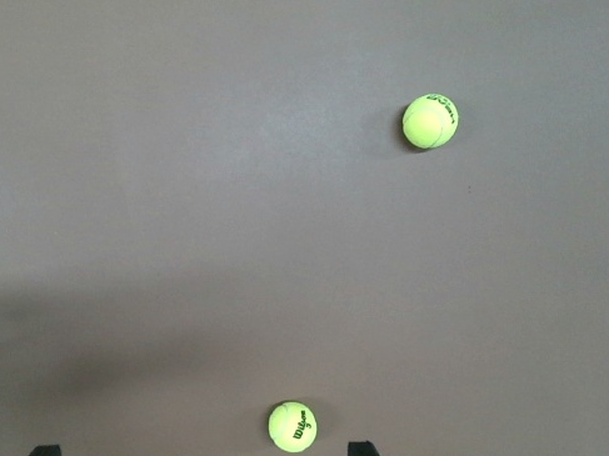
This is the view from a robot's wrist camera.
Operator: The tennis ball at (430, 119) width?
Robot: Approximately 66 mm.
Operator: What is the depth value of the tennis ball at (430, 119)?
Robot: Approximately 600 mm.
